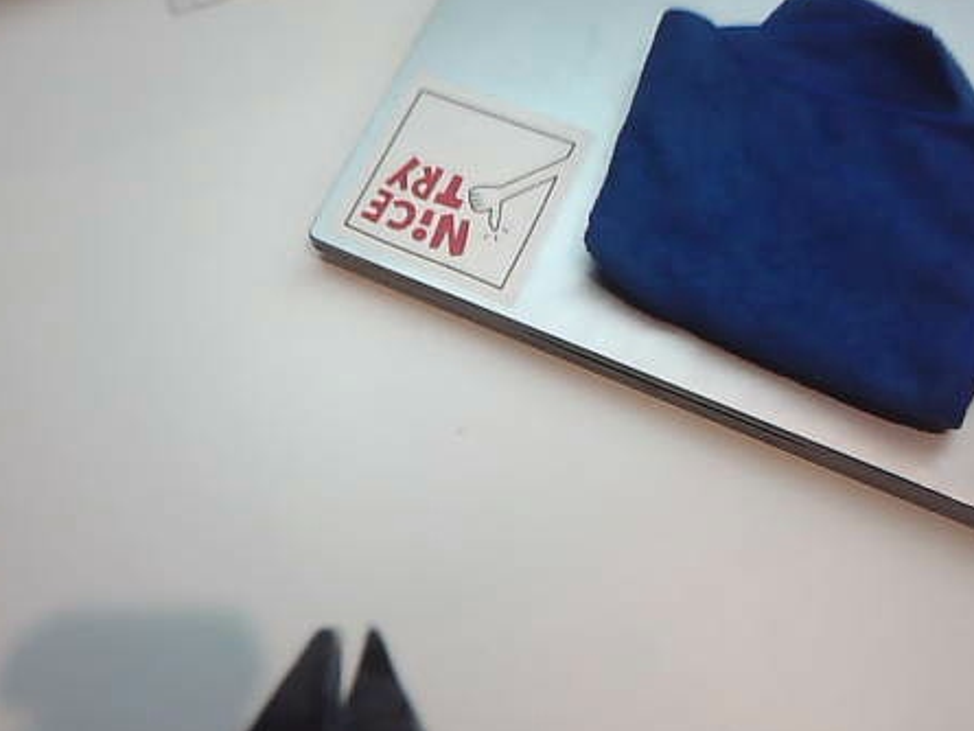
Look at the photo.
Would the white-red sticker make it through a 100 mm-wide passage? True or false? True
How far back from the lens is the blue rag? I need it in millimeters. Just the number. 399
